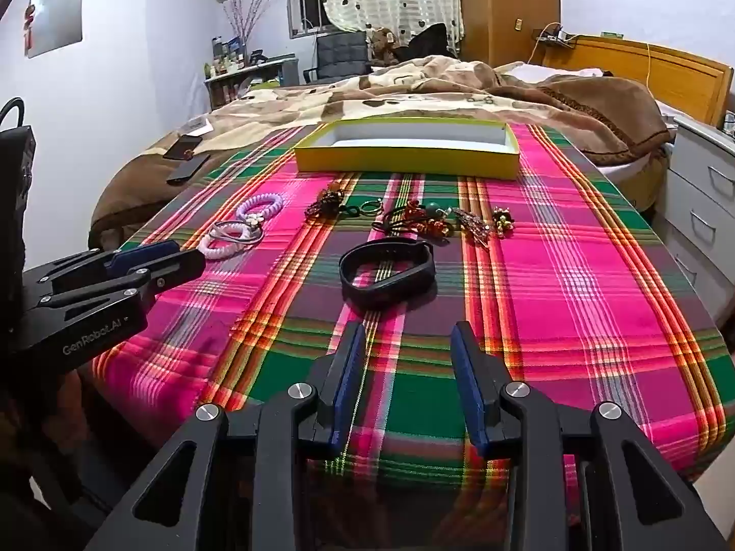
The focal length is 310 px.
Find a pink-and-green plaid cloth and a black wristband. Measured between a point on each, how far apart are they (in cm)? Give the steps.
Pink-and-green plaid cloth: pixel (590, 313), depth ≈ 18.0 cm
Black wristband: pixel (414, 281), depth ≈ 19.8 cm
Offset across the image ≈ 12.0 cm
Depth offset = 19.8 - 18.0 = 1.8 cm
Distance = √(offset across the image² + depth offset²) = √(12.0² + 1.8²) = 12.1 cm
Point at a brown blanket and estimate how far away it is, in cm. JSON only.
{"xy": [610, 117], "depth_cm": 74.5}
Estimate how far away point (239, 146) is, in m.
0.756
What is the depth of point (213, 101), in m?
2.100
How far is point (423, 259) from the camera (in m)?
0.219
